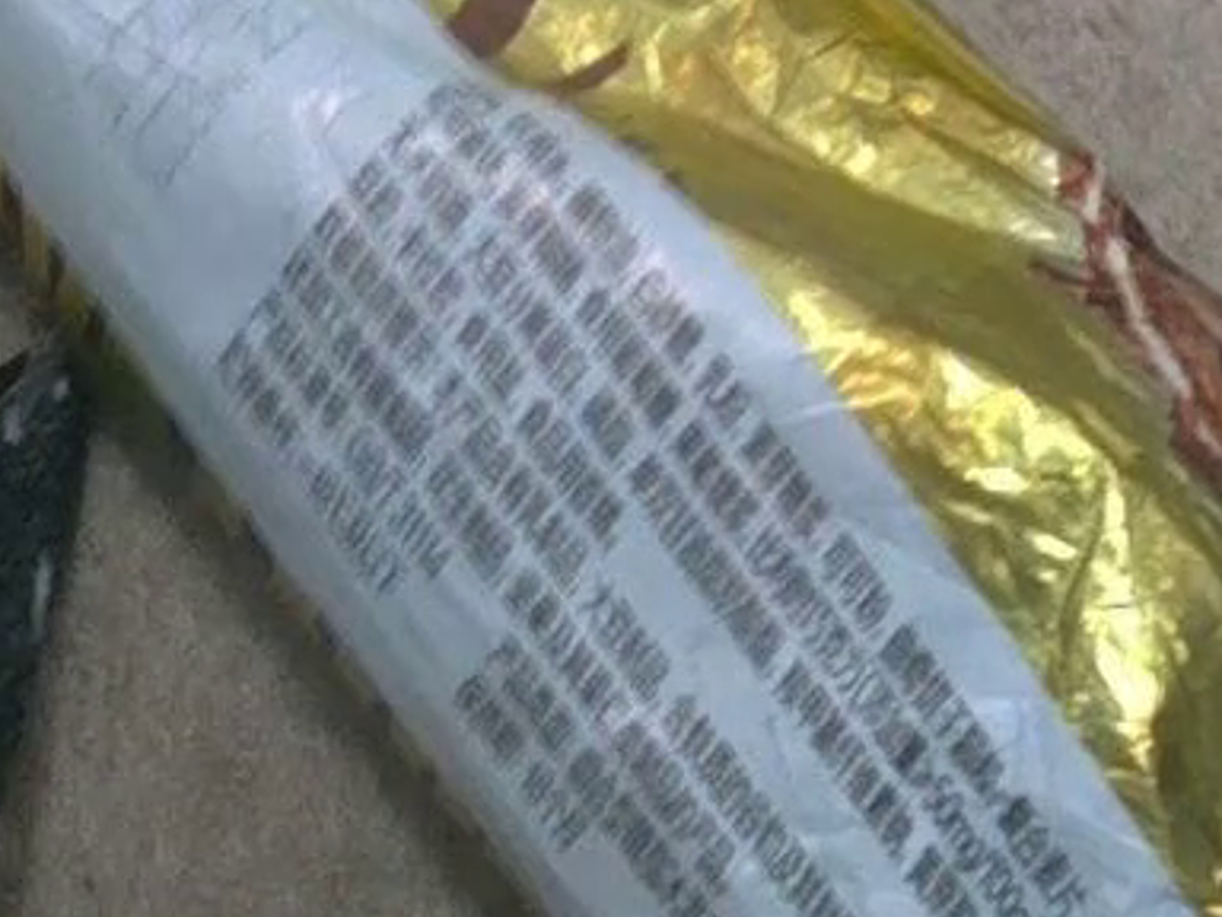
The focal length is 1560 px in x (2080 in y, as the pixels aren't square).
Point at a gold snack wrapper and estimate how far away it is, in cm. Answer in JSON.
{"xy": [988, 762], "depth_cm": 10.8}
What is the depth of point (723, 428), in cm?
11.0
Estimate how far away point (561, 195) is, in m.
0.113
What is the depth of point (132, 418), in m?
0.127
